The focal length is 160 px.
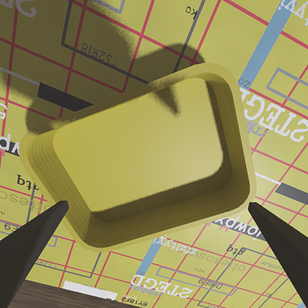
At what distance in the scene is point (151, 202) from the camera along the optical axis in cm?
18.2

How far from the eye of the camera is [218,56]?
0.136m

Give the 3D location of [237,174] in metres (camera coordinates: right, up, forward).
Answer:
(0.082, -0.020, 0.156)

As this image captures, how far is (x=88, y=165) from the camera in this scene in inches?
6.60

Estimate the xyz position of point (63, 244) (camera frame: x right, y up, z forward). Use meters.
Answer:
(-0.113, -0.114, 0.207)

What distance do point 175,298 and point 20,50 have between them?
0.349m

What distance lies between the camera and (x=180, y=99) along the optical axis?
14.5 centimetres

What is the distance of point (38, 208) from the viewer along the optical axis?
190mm

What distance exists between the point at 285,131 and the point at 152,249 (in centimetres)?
20.3

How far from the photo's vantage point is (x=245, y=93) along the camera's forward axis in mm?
145

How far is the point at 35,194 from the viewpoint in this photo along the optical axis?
183 mm

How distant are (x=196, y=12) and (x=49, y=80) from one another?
0.135 m

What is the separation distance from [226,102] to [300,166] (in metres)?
0.121

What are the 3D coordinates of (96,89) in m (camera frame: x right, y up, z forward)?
(-0.051, 0.058, 0.146)

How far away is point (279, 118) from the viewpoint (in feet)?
0.501

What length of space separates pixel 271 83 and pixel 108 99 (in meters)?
0.142

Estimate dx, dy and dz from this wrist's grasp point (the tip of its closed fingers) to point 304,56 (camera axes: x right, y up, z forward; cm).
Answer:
(12.7, 11.2, 4.5)

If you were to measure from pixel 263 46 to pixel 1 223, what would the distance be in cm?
32.8

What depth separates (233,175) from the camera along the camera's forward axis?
16.7cm
